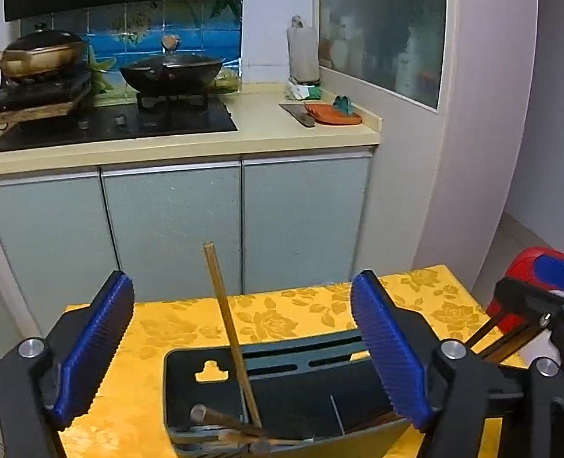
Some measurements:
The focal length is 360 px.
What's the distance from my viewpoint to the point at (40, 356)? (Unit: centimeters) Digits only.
6.9
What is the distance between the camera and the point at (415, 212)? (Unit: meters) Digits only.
0.862
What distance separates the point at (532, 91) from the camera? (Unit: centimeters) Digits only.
163.0
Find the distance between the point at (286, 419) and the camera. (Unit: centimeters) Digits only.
29.5
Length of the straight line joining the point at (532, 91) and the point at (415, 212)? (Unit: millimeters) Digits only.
1574
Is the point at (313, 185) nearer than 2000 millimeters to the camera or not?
Yes.
